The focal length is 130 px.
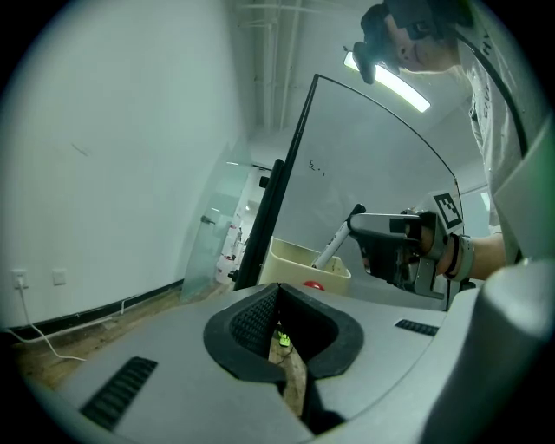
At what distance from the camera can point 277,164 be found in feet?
0.926

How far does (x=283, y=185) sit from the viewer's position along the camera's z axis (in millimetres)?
283

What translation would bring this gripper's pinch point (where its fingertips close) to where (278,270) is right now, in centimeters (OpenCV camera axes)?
(-0.7, 0.6, 3.9)

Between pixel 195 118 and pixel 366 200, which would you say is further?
pixel 195 118

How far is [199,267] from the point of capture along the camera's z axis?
182.2 centimetres

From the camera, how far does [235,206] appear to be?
2.377 metres

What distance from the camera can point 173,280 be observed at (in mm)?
1490

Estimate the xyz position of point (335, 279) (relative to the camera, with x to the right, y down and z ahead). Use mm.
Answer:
(74, 76, 153)

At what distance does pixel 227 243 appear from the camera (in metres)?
2.460

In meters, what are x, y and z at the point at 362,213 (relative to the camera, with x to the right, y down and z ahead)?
(0.119, -0.010, 0.165)

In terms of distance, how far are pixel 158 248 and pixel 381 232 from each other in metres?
1.799

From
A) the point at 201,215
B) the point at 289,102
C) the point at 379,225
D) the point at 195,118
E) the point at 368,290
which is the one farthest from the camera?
the point at 289,102

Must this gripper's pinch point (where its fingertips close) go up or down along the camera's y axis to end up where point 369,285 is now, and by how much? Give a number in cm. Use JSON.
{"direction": "down", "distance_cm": 10.9}

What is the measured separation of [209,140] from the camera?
1.464m

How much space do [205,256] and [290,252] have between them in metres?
2.206

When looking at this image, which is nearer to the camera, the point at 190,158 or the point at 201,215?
the point at 190,158

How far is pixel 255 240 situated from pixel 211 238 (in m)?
2.114

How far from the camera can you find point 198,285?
1.781 meters

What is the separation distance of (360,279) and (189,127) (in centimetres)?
181.3

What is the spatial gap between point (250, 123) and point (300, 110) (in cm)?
112.8

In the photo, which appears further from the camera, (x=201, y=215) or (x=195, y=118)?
(x=201, y=215)

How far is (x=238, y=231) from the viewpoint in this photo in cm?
261.2

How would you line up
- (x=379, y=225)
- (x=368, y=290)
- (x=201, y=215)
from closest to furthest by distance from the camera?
(x=379, y=225), (x=368, y=290), (x=201, y=215)

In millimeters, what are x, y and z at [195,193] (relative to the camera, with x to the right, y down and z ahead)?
(-1102, -362, 1573)

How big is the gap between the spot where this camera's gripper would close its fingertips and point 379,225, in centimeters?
13.8

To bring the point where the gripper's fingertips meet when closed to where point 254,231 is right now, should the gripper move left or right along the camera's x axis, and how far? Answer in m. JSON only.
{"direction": "left", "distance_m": 0.053}

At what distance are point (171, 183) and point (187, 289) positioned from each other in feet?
4.745
